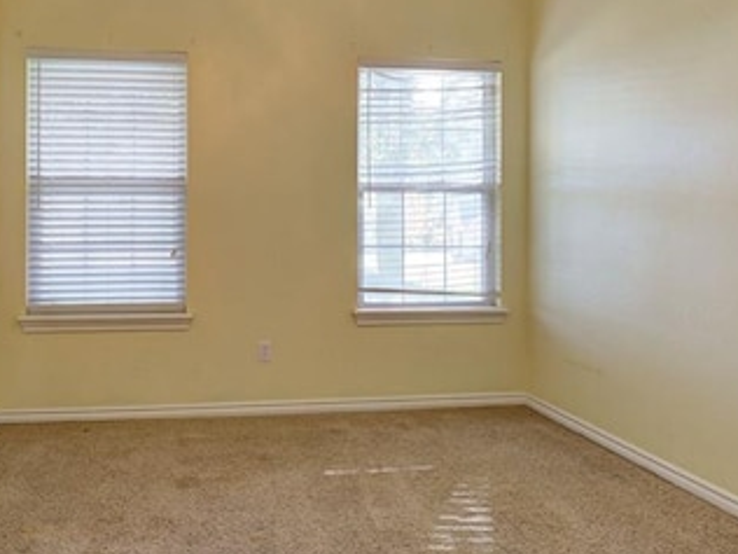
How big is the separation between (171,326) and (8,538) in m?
1.46

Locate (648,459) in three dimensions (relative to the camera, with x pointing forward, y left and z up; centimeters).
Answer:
(317, -117, -77)

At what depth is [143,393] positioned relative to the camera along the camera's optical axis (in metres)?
3.36

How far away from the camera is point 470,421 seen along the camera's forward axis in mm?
3661

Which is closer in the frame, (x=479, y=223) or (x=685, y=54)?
(x=685, y=54)

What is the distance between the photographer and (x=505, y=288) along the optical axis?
399 centimetres

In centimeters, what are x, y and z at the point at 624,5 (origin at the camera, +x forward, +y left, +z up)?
(313, -118, 131)

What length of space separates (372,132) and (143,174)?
135cm

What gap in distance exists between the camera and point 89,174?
317 centimetres

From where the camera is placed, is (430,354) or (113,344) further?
(430,354)

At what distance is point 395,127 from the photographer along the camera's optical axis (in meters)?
3.70

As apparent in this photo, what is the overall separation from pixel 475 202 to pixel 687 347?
138 centimetres

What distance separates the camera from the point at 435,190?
382 cm

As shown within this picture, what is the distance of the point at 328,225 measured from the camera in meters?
3.59

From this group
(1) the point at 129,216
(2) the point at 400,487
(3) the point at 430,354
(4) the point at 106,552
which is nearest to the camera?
(4) the point at 106,552

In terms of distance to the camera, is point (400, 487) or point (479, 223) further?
point (479, 223)

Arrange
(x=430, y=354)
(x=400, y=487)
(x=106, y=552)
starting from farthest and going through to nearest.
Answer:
(x=430, y=354) > (x=400, y=487) > (x=106, y=552)

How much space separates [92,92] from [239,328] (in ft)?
5.11

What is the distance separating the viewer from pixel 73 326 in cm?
320

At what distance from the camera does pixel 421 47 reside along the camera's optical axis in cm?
366

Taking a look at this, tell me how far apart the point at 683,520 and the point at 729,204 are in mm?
1194

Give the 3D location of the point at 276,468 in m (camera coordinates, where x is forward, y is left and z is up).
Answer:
(2.85, 0.44, -0.84)

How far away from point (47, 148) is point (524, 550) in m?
2.85
